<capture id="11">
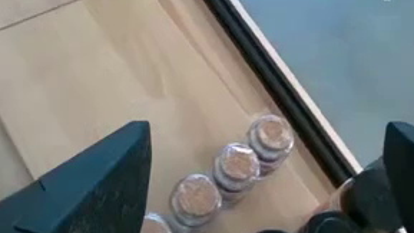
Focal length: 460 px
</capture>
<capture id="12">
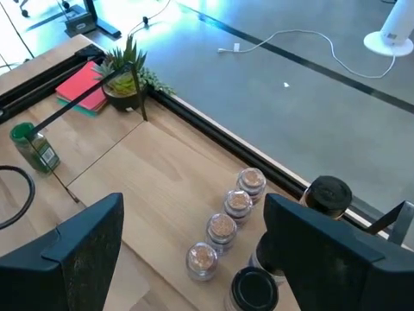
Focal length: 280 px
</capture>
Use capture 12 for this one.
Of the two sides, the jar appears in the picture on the left.
